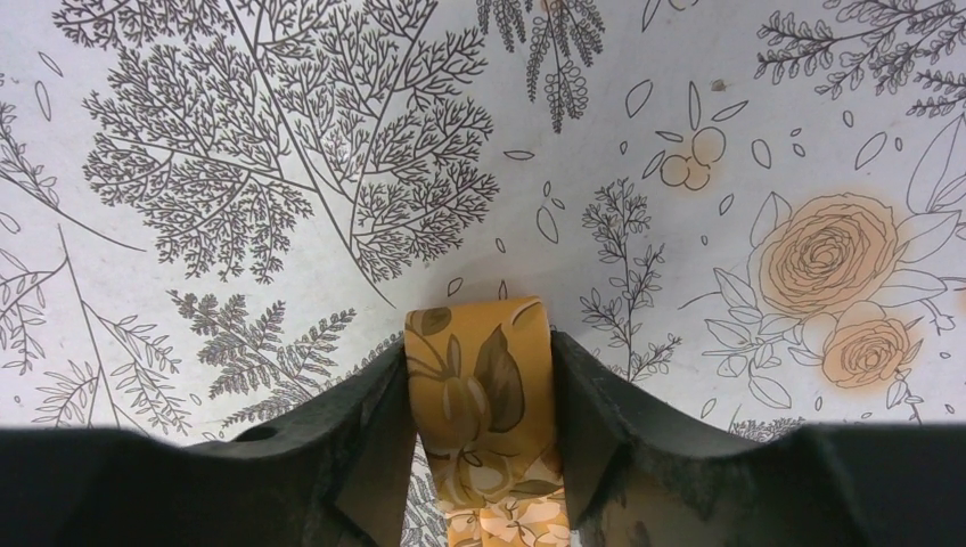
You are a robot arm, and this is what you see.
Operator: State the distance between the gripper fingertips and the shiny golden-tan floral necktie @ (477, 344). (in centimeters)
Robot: 3.0 cm
